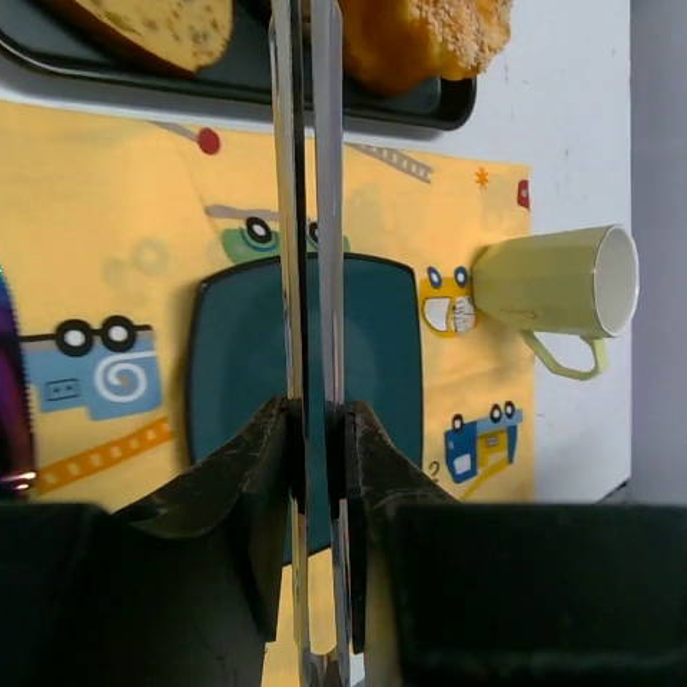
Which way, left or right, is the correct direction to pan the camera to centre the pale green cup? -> right
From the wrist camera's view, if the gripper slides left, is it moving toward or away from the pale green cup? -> away from
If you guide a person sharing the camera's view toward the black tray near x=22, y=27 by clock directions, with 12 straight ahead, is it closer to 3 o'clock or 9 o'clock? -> 9 o'clock
